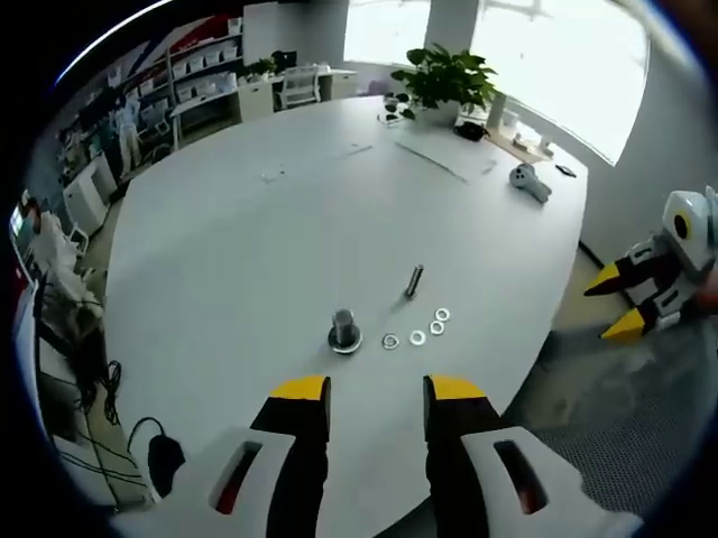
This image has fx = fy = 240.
Measured from the camera, the farther of the white worktop located at column 257, row 248 and the threaded stud located at column 344, row 330 is the white worktop.
Between the slim bolt located at column 415, row 280 and the surface at column 516, row 298, the one closer to the camera is the slim bolt located at column 415, row 280.
From the camera, the surface at column 194, row 131 is more distant than the surface at column 267, row 260 by 2533 mm.
Of the surface at column 521, row 251 and the surface at column 360, row 72, the camera is closer to the surface at column 521, row 251.
